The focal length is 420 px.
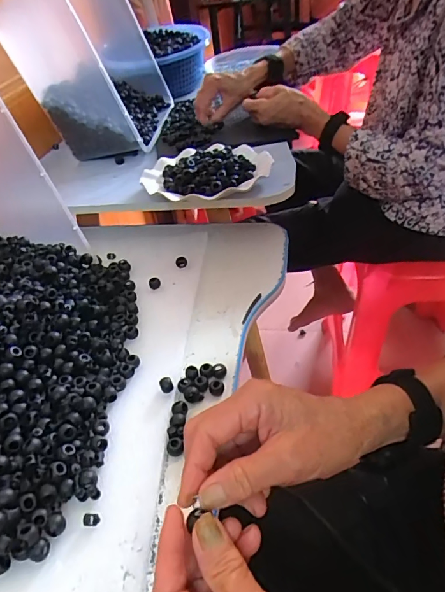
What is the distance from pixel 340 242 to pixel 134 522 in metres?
0.600

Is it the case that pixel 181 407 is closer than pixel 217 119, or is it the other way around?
pixel 181 407

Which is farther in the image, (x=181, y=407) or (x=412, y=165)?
(x=412, y=165)

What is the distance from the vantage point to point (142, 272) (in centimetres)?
57.3

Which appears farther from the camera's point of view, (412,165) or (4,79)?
(4,79)

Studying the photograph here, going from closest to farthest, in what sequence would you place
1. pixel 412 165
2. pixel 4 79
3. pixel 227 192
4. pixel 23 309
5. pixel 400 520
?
pixel 400 520 → pixel 23 309 → pixel 227 192 → pixel 412 165 → pixel 4 79

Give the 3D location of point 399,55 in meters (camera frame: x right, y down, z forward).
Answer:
(0.272, -0.371, 0.645)

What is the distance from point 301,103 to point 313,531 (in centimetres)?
61.8

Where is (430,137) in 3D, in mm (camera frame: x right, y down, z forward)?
(297, -226, 599)

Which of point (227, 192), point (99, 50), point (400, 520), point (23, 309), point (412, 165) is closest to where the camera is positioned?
point (400, 520)

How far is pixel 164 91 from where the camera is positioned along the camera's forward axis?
906 mm

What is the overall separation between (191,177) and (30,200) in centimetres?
23.7

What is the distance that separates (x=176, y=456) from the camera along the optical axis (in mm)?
377

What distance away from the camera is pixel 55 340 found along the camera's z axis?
443mm

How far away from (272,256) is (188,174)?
6.42 inches

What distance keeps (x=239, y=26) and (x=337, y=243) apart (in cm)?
151.6

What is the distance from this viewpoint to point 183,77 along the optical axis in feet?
3.126

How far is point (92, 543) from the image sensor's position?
0.321 meters

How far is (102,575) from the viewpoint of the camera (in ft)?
1.001

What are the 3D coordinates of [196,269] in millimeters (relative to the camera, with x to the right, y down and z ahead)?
(-35, -36, 567)

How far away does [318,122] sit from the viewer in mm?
696

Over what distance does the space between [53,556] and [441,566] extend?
0.319 metres

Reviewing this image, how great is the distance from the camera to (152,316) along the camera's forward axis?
1.688ft
